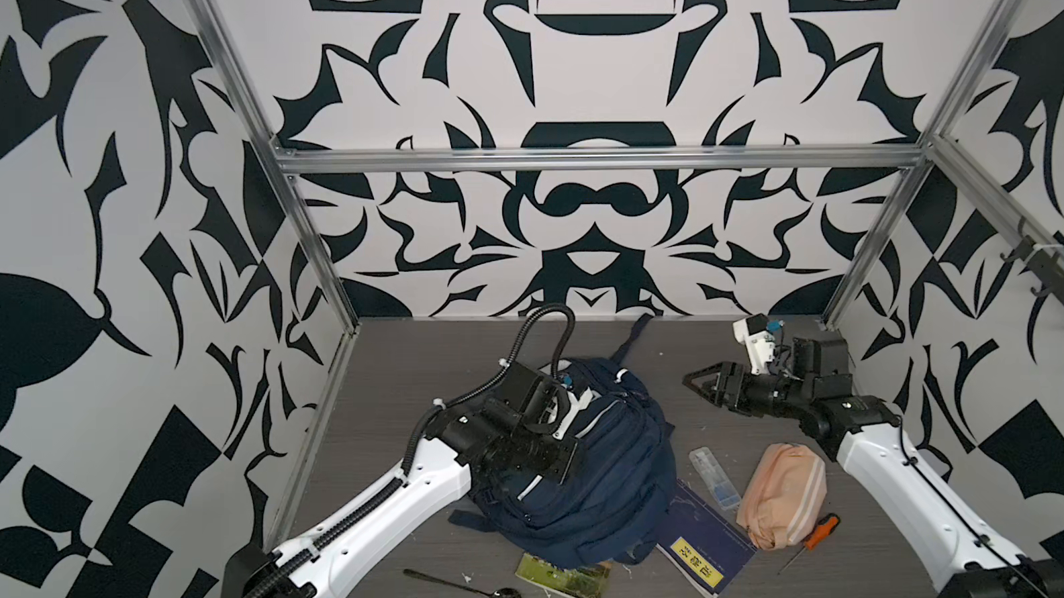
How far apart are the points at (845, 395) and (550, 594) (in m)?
0.544
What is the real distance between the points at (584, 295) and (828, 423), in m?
0.743
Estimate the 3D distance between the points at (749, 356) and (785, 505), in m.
0.335
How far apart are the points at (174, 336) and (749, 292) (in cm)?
113.6
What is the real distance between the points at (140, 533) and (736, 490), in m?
0.914
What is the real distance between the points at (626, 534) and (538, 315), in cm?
33.8
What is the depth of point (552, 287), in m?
1.220
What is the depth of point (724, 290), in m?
1.241
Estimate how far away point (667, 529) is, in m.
0.897
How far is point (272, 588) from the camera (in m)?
0.396
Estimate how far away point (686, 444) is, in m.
1.000
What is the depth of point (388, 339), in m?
1.238
